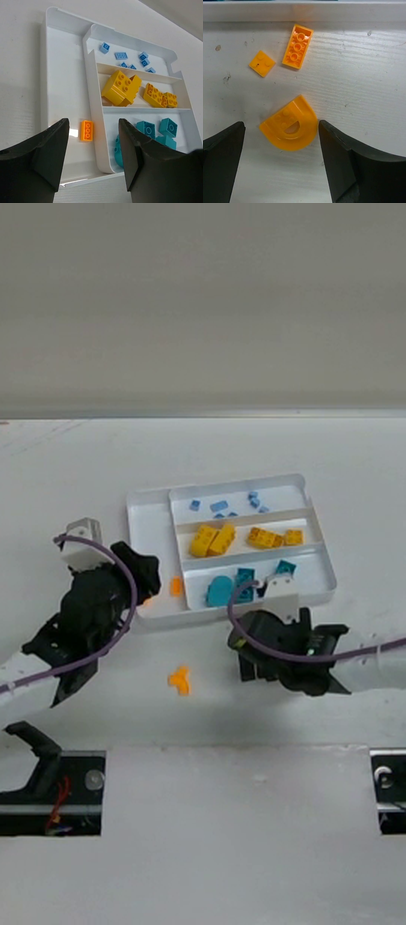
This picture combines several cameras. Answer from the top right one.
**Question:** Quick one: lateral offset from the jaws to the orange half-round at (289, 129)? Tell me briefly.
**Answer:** 0.008 meters right or so.

